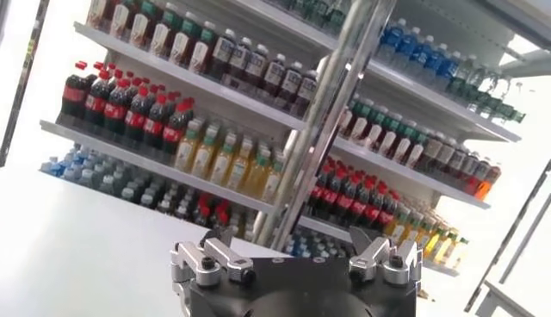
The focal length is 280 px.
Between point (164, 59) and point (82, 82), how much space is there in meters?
0.292

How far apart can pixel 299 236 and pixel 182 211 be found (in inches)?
21.80

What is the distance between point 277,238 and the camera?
106.4 centimetres

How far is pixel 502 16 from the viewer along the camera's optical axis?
1.164 meters

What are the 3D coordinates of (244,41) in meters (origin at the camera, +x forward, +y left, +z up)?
(1.070, 0.126, 0.452)

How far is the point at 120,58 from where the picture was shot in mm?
1283

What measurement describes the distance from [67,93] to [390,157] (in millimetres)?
1283

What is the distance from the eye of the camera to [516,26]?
1186mm

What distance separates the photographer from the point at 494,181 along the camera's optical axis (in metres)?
1.310

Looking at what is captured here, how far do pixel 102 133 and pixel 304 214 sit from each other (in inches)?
32.85

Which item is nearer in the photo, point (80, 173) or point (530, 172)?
point (80, 173)

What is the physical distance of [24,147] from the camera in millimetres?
1426

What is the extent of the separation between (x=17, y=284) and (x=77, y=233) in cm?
11.9

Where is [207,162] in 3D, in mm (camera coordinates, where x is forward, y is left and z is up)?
(1097, 272, -5)

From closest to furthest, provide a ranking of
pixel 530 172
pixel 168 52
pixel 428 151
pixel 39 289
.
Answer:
pixel 39 289, pixel 168 52, pixel 428 151, pixel 530 172

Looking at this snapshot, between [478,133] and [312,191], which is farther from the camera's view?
[478,133]

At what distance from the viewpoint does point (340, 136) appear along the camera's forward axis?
1.192 meters

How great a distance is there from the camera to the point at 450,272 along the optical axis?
1.322 meters

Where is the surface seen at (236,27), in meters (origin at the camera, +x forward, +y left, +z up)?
(1.295, 0.192, 0.611)

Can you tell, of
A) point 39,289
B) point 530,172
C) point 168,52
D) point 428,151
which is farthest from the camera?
point 530,172

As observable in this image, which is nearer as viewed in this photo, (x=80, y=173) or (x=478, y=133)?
(x=80, y=173)

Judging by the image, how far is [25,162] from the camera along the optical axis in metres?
1.439

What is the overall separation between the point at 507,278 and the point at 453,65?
156.6 cm
